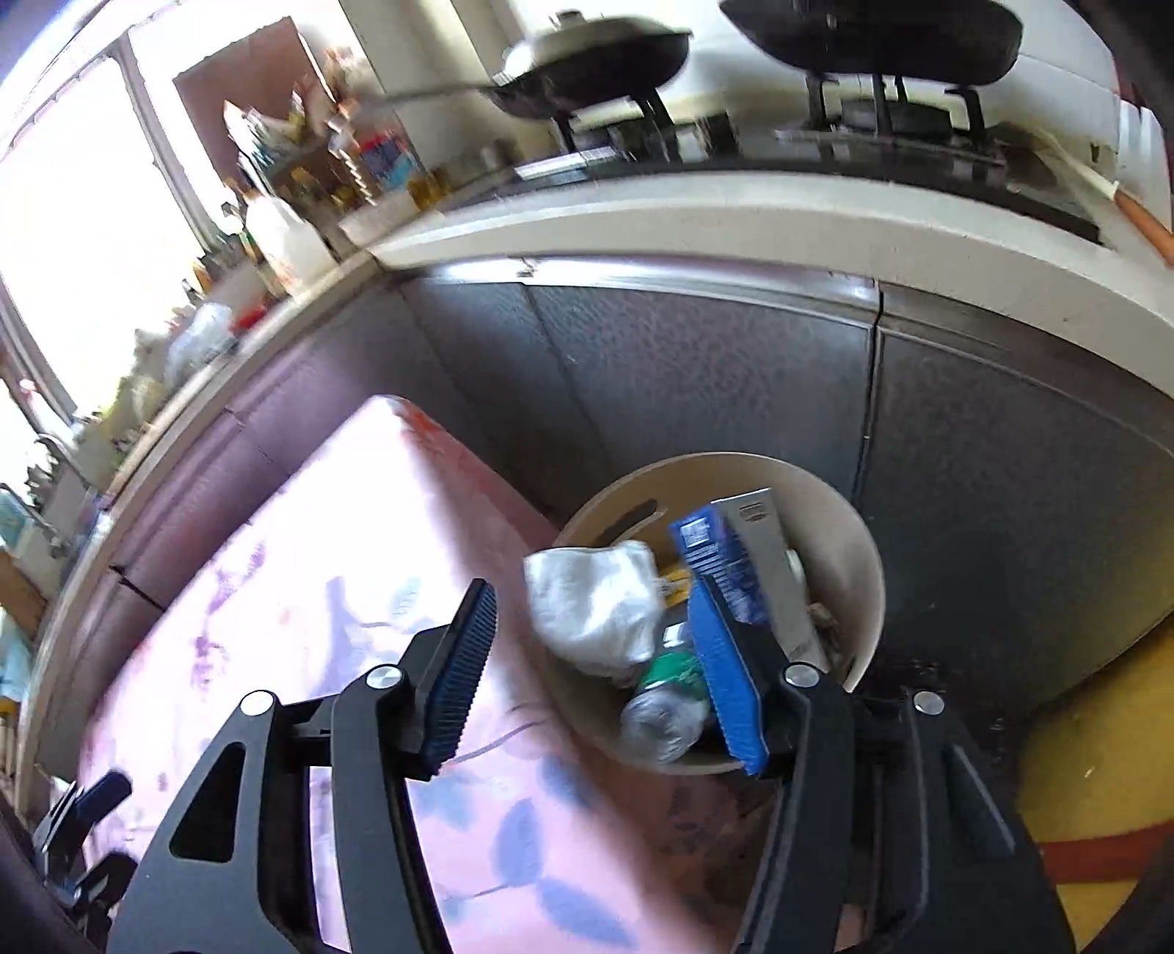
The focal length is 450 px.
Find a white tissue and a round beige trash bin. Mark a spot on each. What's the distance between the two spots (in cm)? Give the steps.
White tissue: pixel (596, 604), depth: about 27.8 cm
Round beige trash bin: pixel (829, 534), depth: about 27.0 cm
Gap in the image plane: about 16.0 cm
Depth gap = 27.8 - 27.0 = 0.8 cm
Straight-line distance = sqrt(gap in the image plane^2 + depth gap^2) = sqrt(16.0^2 + 0.8^2) = 16.0 cm
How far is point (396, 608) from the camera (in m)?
0.272
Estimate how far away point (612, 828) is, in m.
0.153
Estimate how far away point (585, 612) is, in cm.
27.5
